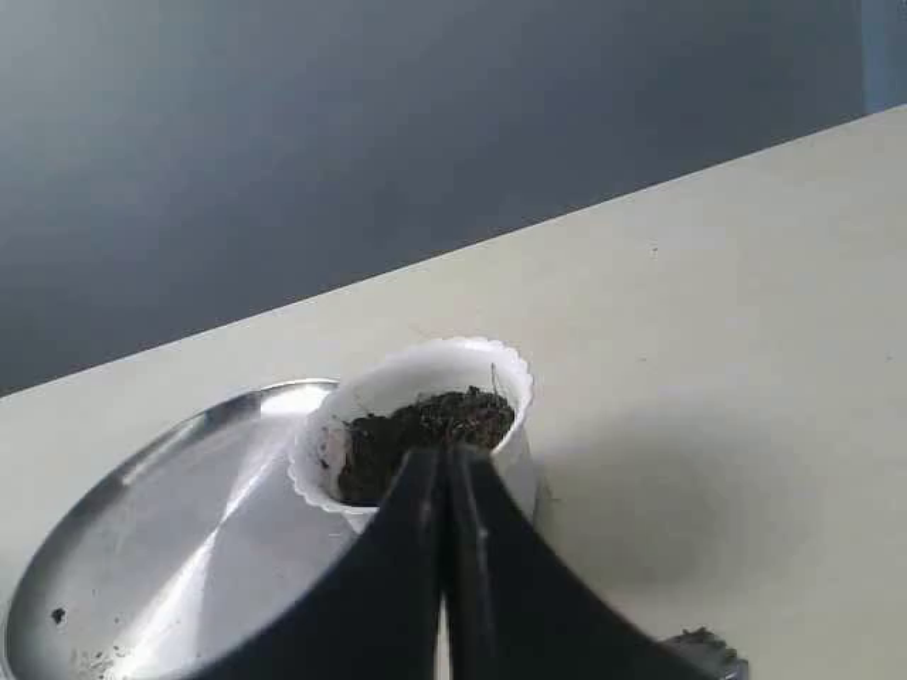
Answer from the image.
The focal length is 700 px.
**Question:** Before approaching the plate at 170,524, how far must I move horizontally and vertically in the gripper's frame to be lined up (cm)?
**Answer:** Move 18.7 centimetres left and 23.2 centimetres down.

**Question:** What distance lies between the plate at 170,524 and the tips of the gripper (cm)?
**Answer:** 42.3 centimetres, roughly.

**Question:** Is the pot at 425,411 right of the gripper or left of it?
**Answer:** My answer: left.

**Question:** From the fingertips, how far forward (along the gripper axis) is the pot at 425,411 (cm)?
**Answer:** Close to 24.1 centimetres.

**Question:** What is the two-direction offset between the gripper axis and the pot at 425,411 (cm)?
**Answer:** Move 1.1 centimetres left and 11.5 centimetres down.

